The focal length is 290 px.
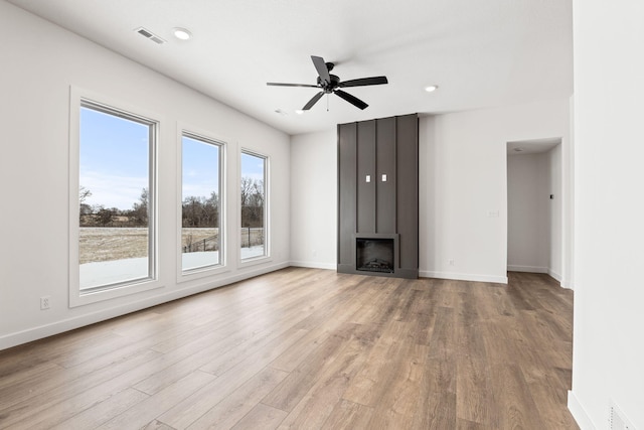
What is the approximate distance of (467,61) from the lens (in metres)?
3.56

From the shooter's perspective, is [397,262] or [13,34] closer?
[13,34]

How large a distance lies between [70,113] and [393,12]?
3.35 metres

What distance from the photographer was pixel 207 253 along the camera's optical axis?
473cm

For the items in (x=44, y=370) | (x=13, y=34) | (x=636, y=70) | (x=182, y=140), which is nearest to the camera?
(x=636, y=70)

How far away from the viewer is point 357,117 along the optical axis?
5.61 m

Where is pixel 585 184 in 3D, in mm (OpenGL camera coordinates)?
(1414, 162, -1562)

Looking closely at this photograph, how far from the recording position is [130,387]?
1939 millimetres

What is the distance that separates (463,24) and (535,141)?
3231 mm

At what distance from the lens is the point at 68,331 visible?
2.90 m

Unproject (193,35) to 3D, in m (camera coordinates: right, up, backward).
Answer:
(-1.34, 1.87, -3.03)

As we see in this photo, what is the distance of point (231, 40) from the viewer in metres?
3.12

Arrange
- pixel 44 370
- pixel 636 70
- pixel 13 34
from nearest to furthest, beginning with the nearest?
1. pixel 636 70
2. pixel 44 370
3. pixel 13 34

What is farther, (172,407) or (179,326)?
(179,326)

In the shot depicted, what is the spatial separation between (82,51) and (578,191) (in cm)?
453

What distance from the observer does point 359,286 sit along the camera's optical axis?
480 cm

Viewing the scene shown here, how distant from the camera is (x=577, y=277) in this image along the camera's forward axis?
5.50 ft

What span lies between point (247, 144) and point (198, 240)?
2009mm

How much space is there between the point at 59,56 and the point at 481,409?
4630mm

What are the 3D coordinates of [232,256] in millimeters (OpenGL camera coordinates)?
(-1551, -718, -5062)

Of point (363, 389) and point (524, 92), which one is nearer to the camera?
point (363, 389)

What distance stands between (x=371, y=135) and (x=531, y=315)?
3.89m

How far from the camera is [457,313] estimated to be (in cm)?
345
